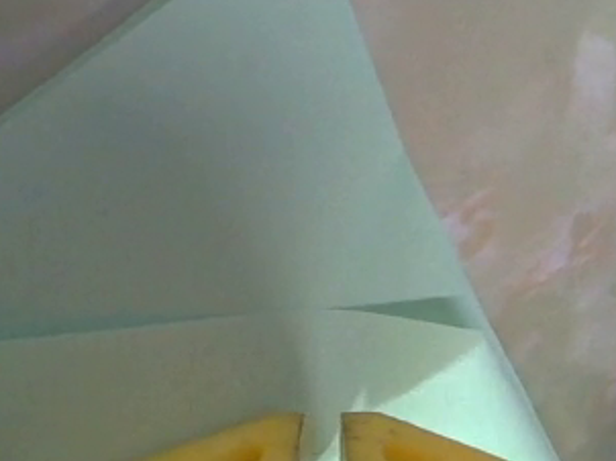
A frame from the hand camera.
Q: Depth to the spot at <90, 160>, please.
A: The photo places the spot at <90, 160> at a depth of 0.068 m.
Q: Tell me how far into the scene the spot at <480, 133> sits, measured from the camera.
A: The photo places the spot at <480, 133> at a depth of 0.104 m.
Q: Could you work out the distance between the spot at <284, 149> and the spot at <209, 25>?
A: The spot at <209, 25> lies at a distance from the spot at <284, 149> of about 0.016 m.
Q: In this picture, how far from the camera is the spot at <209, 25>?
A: From where the picture was taken, the spot at <209, 25> is about 0.072 m away.
